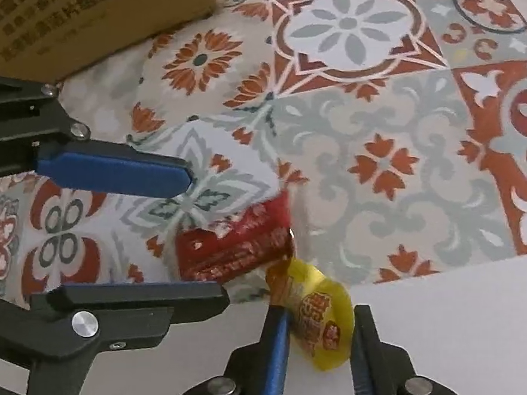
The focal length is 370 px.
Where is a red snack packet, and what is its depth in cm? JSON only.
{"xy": [224, 249], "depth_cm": 13.2}
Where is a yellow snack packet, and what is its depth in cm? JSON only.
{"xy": [317, 301], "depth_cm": 11.3}
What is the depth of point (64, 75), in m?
0.229
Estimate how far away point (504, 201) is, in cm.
13.7
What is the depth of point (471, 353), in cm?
11.9
